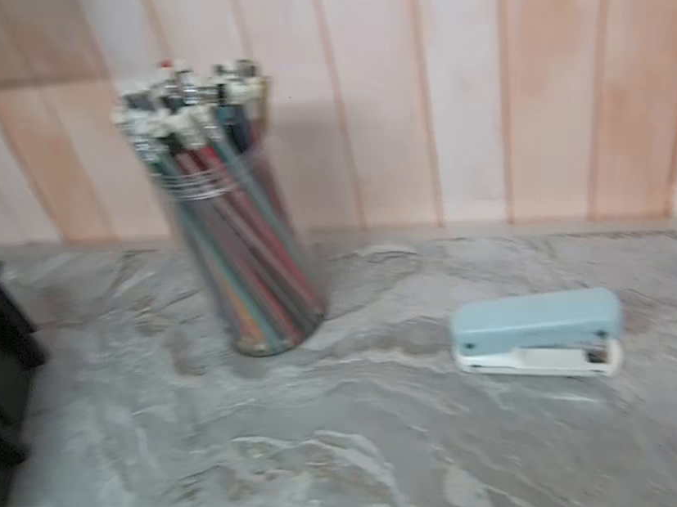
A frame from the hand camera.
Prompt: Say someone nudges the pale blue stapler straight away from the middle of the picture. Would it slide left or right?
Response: Right.

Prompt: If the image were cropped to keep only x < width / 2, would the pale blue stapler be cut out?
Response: Yes.

